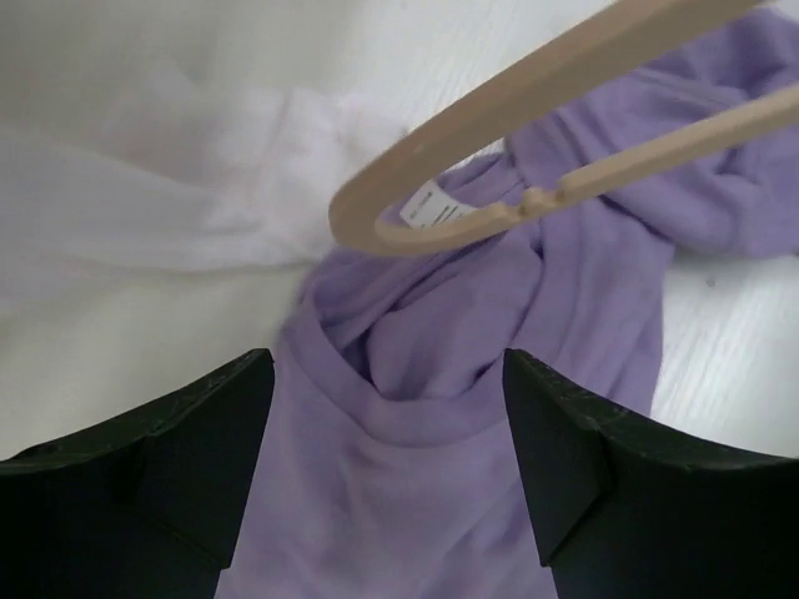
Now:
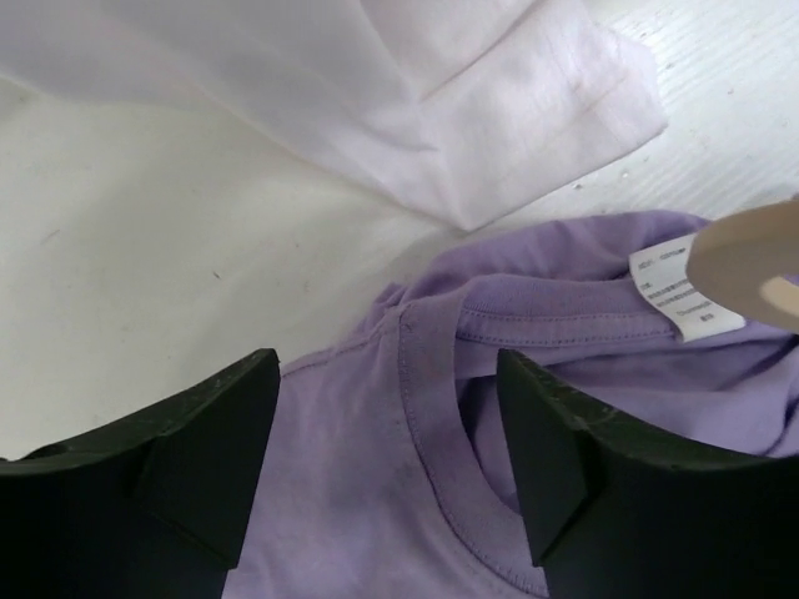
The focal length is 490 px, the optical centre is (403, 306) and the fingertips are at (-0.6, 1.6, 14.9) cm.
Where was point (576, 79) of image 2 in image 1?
[335, 132]
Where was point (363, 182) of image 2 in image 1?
[237, 265]
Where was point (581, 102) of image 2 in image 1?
[346, 143]
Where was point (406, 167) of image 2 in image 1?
[258, 242]
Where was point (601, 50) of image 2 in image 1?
[339, 107]
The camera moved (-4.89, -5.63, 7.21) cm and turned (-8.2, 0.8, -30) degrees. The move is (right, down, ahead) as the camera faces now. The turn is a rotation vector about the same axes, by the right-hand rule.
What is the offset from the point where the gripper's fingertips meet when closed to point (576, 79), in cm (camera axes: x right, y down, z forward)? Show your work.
Same point in image 1: (335, 132)
Lens distortion: small
Without the rotation = (335, 132) rotated by (8.2, -0.8, 30) degrees = (445, 38)
Disparity in x = 445 - 576 = -131 px
Pixels from centre = 445 - 403 = 42 px
Depth = (focal length · move right - pixels from centre · move ahead) / disparity = (490 · (-4.89) - 42 · 7.21) / (-131) = (-2396.1 - 302.82) / (-131) = -2698.92 / (-131) = 20.6 cm
Right of the camera ≈ 7.4 cm
Down from the camera ≈ -9.7 cm
From the fingertips = (right, down, depth) - fingertips = (7.4, -9.7, 20.6) - (-0.6, 1.6, 14.9) = (8.0, -11.3, 5.7) cm
Between the fingers? no
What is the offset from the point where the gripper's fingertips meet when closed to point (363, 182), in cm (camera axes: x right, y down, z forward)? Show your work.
Same point in image 1: (237, 265)
Lens distortion: small
Without the rotation = (237, 265) rotated by (8.2, -0.8, 30) degrees = (287, 113)
Disparity in x = 287 - 363 = -76 px
Pixels from centre = 287 - 403 = -116 px
Depth = (focal length · move right - pixels from centre · move ahead) / disparity = (490 · (-4.89) - (-116) · 7.21) / (-76) = (-2396.1 - (-836.36)) / (-76) = -1559.74 / (-76) = 20.5 cm
Right of the camera = (x - centre x) · depth / focal length = (363 - 403) · 20.5 / 490 = -1.7 cm
Down from the camera = (y - centre y) · depth / focal length = (182 - 306) · 20.5 / 490 = -5.2 cm
From the fingertips = (right, down, depth) - fingertips = (-1.7, -5.2, 20.5) - (-0.6, 1.6, 14.9) = (-1.1, -6.8, 5.6) cm
Between the fingers? no
